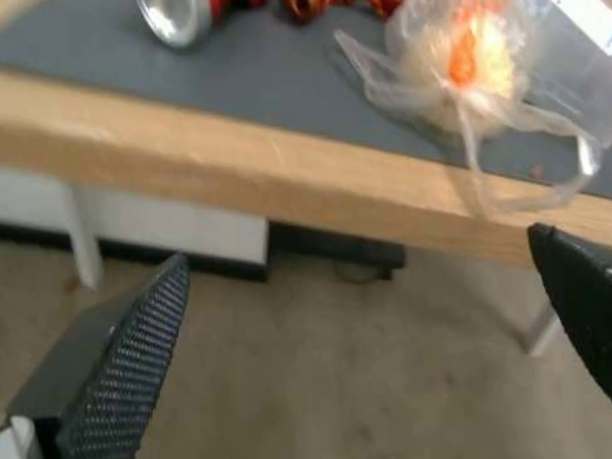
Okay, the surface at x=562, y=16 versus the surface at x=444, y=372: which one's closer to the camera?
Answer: the surface at x=562, y=16
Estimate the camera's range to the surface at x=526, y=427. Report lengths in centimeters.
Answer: around 99.1 centimetres
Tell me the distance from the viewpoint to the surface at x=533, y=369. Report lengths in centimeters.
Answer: around 110.5 centimetres
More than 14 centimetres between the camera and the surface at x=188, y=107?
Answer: yes
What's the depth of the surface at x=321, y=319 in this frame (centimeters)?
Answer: around 108.6 centimetres
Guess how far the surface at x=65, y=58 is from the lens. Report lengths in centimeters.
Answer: around 22.6 centimetres
